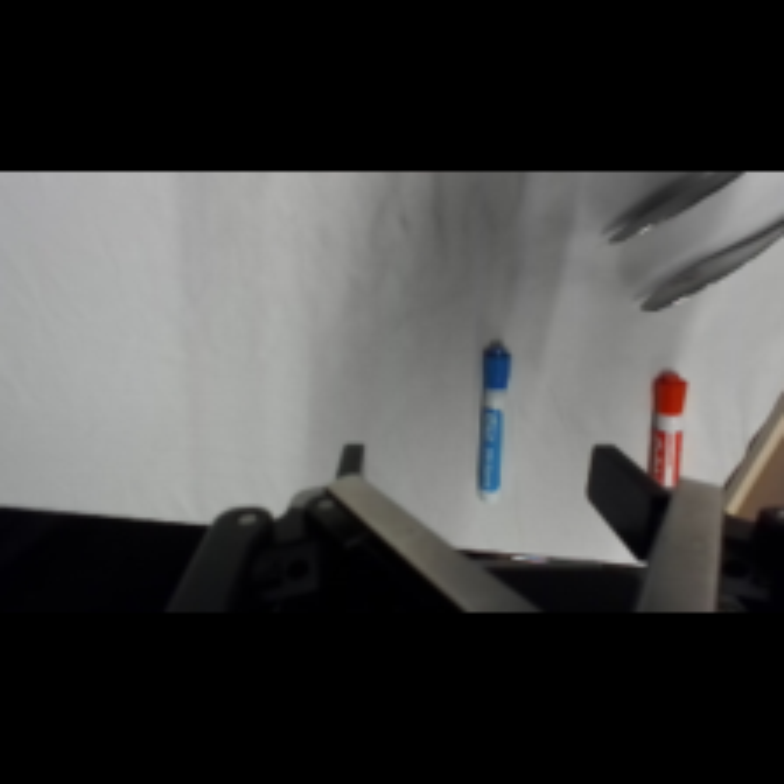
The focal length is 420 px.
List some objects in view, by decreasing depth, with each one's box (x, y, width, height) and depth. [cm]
1. red marker: [651, 371, 39, 119]; 30.6 cm
2. blue marker: [480, 343, 31, 161]; 30.2 cm

